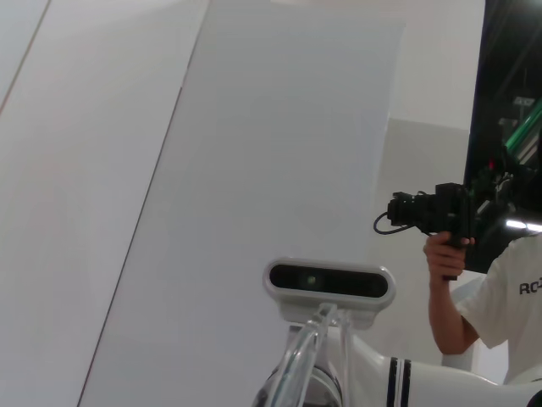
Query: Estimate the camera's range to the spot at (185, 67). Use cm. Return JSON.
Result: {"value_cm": 98.1}
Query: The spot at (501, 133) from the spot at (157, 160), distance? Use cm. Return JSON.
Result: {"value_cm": 358.3}
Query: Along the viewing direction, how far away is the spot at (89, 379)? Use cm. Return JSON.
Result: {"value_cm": 80.0}
